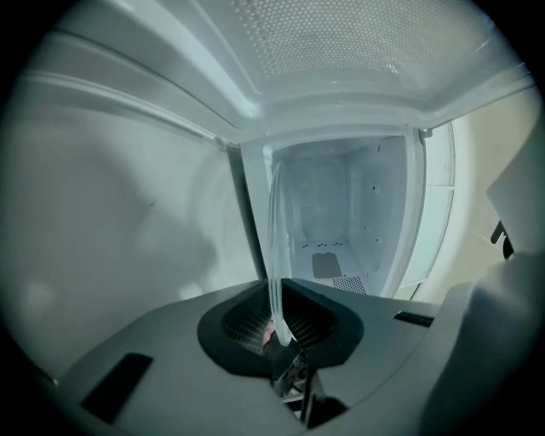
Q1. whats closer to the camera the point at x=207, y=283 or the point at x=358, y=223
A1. The point at x=207, y=283.

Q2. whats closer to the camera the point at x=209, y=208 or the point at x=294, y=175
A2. The point at x=209, y=208.

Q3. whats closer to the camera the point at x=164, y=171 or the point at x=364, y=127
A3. The point at x=164, y=171.

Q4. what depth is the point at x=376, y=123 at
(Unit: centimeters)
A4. About 9.4 cm.

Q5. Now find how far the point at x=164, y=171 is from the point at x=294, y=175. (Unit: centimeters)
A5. About 35.1 cm.

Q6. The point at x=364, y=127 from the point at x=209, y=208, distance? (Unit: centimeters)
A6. About 18.8 cm.

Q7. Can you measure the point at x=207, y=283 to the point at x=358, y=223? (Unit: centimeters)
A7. About 37.1 cm.

